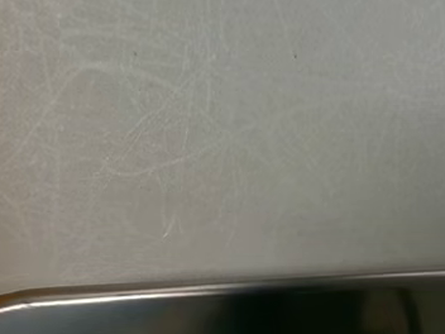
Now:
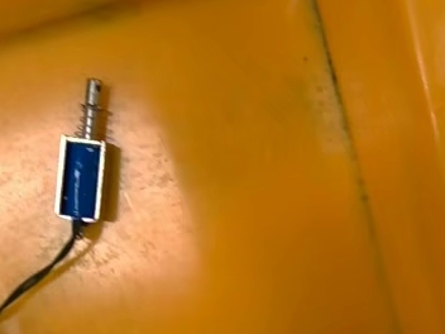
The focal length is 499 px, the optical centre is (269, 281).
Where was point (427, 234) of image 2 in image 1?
out of view
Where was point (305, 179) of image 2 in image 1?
out of view
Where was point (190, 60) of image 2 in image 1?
out of view
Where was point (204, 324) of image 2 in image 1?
out of view
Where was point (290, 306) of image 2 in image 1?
out of view
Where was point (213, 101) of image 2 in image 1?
out of view
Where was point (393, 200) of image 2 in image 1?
out of view
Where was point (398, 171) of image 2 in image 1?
out of view
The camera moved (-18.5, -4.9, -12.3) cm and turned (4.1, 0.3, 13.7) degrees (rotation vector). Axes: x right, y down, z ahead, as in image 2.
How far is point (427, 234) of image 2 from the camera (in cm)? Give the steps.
In image 1: out of view, so can't triangulate
Depth: about 15.8 cm
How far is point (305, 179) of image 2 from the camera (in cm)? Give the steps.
In image 1: out of view, so can't triangulate
Depth: about 20.1 cm
